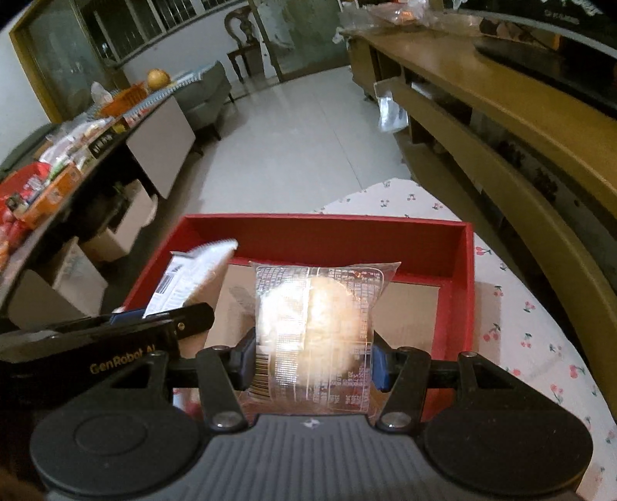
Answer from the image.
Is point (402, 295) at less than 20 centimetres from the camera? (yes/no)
no
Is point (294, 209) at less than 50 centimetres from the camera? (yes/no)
no
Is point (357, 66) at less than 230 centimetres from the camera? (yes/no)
yes
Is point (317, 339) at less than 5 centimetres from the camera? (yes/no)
no
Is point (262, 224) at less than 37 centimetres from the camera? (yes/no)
yes
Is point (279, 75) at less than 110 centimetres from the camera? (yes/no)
no
